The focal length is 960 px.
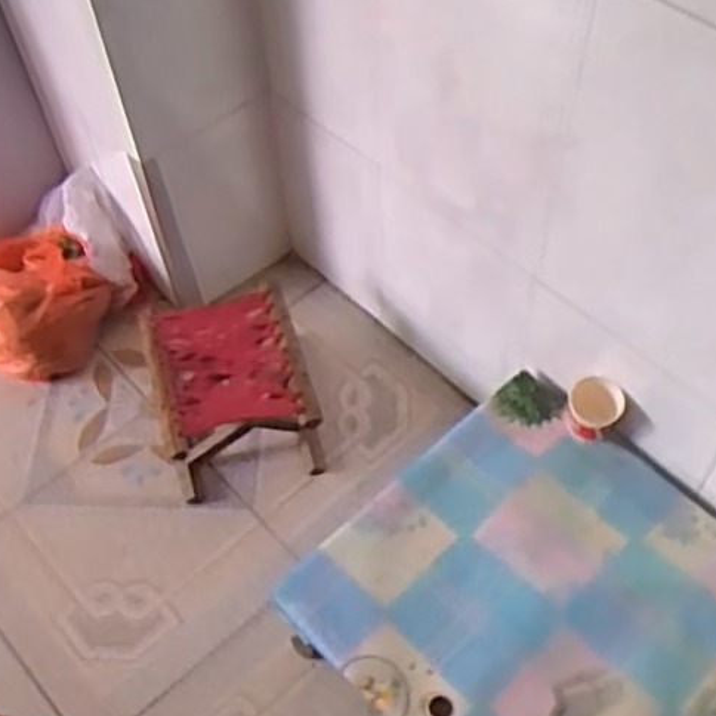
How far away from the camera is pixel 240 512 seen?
144.3 cm

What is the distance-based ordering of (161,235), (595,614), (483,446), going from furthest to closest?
(161,235) → (483,446) → (595,614)

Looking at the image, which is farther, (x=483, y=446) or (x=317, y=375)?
(x=317, y=375)

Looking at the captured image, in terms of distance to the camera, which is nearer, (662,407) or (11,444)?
(662,407)

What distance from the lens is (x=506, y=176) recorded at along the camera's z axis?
4.416 feet

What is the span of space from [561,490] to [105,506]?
70.1 cm

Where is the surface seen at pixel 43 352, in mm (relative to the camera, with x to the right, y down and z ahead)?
(-523, -9, 1583)

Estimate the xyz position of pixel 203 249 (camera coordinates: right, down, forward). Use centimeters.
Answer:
(-27.4, -19.3, 170.1)

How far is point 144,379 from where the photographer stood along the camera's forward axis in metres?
1.615

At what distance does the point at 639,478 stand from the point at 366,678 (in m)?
0.436

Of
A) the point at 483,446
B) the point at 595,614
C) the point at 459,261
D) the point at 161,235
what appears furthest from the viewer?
the point at 161,235

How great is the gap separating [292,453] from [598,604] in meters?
0.564

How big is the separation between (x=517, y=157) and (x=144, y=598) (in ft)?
2.694

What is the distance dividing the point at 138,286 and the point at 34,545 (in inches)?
19.41

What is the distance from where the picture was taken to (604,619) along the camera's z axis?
3.699 ft

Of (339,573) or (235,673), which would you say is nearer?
(339,573)

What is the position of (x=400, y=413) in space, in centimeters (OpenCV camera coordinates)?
(6.8, 9.0, 155.7)

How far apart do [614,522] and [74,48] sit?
3.257ft

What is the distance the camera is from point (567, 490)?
1.222m

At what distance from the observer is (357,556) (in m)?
1.198

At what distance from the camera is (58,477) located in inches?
59.51

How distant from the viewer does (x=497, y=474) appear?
1.268 metres

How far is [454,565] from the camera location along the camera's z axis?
1184 millimetres
